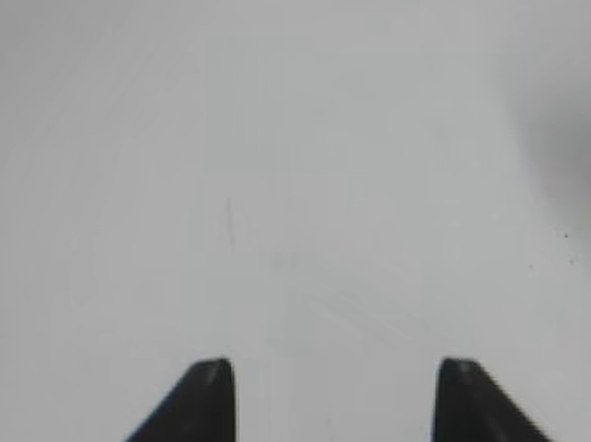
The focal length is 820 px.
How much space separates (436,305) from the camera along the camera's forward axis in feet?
1.41

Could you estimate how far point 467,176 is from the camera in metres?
0.49

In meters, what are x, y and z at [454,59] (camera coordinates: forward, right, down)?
(0.562, 0.110, -0.111)

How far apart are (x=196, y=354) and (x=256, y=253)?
0.228 ft

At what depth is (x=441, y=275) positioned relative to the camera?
0.44 metres

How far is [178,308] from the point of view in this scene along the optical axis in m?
0.44

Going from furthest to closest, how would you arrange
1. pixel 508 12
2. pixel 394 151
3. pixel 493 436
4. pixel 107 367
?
pixel 508 12 → pixel 394 151 → pixel 107 367 → pixel 493 436

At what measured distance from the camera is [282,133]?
522 millimetres

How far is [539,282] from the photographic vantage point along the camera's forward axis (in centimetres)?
43.5

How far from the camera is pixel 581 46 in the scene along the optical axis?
56.4cm

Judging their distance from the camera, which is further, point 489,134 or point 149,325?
point 489,134

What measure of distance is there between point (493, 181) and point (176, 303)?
0.647ft

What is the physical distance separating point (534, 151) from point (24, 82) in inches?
13.54

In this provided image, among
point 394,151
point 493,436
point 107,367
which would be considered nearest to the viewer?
point 493,436

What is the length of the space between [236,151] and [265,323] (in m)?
0.13

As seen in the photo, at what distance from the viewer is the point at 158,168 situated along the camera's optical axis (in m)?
0.51

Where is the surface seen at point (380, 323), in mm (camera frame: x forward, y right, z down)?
(422, 44, 53)

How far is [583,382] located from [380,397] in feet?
0.32

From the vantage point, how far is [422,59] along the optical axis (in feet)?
1.85

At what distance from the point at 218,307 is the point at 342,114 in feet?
0.54

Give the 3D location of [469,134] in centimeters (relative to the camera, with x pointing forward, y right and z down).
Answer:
(51.1, 10.9, -5.4)

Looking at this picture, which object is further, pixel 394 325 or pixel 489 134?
pixel 489 134
